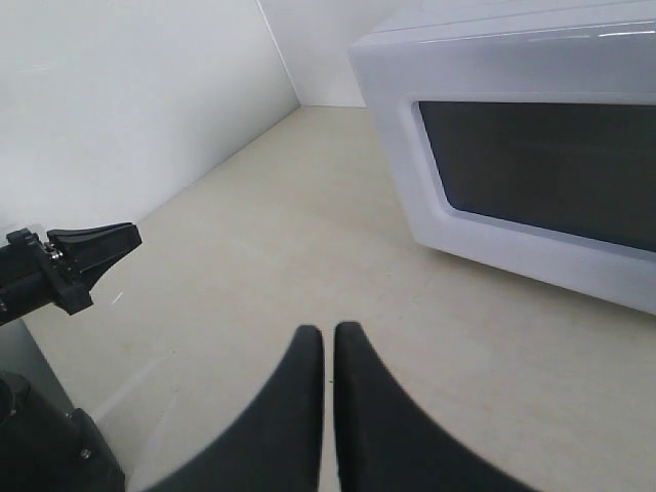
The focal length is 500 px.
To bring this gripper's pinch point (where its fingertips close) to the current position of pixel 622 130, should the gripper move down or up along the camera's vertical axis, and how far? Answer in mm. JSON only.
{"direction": "up", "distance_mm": 94}

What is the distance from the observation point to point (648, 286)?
41.1 centimetres

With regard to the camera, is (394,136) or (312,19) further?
(312,19)

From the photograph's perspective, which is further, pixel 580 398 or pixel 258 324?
pixel 258 324

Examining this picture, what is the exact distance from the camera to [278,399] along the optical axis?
83 mm

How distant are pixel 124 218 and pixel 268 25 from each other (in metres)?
0.501

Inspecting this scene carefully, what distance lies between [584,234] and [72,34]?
0.808 meters

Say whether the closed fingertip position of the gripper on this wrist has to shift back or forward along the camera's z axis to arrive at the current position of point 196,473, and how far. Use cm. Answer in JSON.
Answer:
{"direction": "back", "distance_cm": 5.8}

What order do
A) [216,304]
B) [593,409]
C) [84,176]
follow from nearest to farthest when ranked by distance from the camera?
1. [593,409]
2. [216,304]
3. [84,176]

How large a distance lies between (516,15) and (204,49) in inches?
30.18

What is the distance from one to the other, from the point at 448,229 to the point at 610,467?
0.825 feet

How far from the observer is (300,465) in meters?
0.064

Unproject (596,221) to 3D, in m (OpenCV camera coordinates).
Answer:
(0.214, -0.003, 0.405)

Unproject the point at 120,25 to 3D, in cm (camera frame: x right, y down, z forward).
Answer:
(-35.3, -34.3, 87.3)

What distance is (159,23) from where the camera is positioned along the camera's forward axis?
918 mm

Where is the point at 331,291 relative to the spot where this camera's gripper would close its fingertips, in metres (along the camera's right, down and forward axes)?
(0.007, 0.047, 0.483)

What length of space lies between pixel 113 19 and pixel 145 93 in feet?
0.423

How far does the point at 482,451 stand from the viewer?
0.389 meters

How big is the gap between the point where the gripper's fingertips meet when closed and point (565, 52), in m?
0.282

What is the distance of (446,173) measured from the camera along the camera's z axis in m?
0.486

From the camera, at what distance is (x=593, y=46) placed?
0.301 meters

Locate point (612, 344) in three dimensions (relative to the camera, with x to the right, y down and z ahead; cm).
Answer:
(23.6, 9.9, 42.2)

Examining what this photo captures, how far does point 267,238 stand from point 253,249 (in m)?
0.027

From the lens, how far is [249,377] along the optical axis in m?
0.536

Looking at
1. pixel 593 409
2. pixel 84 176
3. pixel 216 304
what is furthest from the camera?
pixel 84 176

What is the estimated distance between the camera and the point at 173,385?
56.7cm
